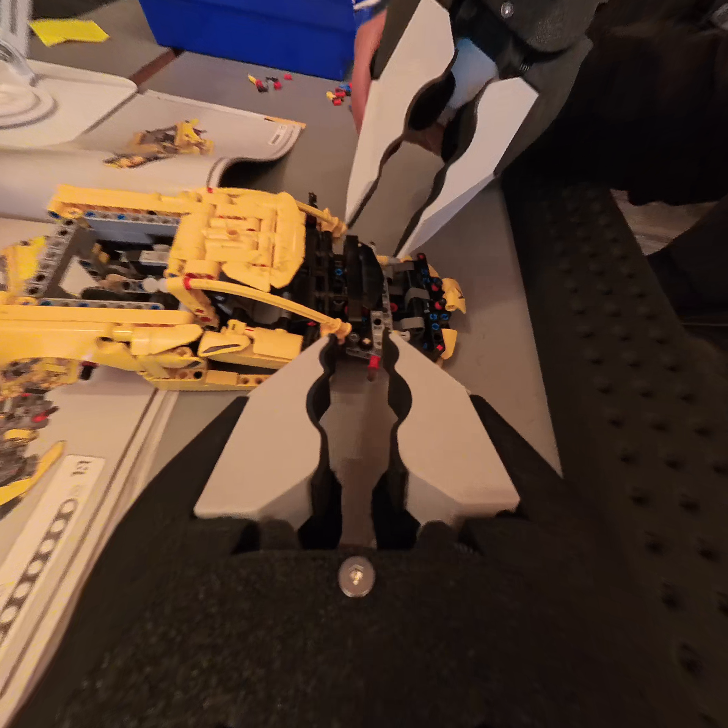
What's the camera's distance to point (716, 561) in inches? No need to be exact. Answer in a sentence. It's roughly 6 inches from the lens.
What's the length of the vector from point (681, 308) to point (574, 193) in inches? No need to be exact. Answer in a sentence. I'd say 6 inches.
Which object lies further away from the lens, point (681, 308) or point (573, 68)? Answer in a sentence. The more distant is point (681, 308).
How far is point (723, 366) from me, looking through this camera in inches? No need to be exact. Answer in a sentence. Point (723, 366) sits about 10 inches away.
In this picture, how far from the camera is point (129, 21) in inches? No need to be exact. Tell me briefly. Estimated at 18 inches.
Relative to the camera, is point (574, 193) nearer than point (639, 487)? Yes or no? no
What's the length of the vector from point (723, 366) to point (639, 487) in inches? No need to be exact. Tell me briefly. About 7 inches apart.
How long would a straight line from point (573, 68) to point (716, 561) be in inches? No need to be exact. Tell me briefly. 10 inches or so.
